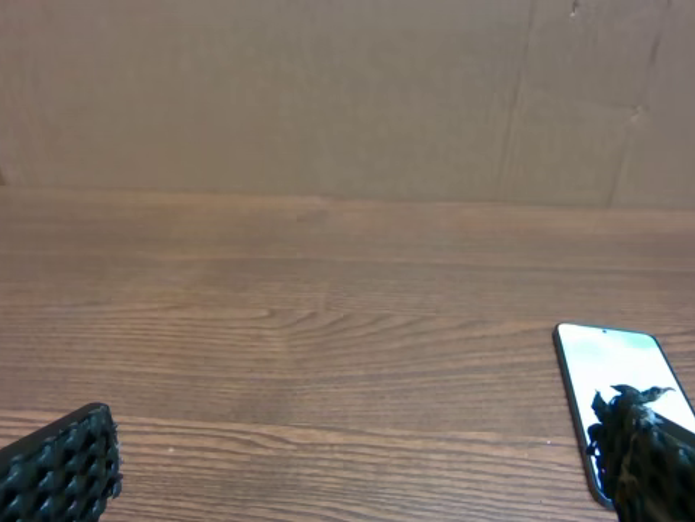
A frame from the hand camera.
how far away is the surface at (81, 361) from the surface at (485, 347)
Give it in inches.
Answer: 12.1
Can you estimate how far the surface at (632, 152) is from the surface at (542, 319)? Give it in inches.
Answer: 12.5
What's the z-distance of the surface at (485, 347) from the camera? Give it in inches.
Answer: 14.5
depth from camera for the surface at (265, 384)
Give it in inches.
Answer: 13.0
